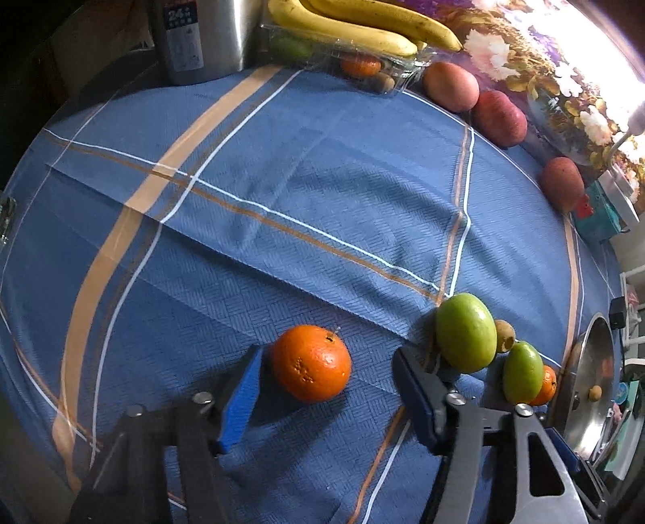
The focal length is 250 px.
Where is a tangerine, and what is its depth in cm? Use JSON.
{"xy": [310, 357], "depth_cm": 10.0}
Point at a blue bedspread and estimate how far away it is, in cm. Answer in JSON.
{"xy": [184, 224], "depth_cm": 13.5}
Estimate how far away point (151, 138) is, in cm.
14.5
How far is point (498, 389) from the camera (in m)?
0.147
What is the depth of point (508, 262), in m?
0.174
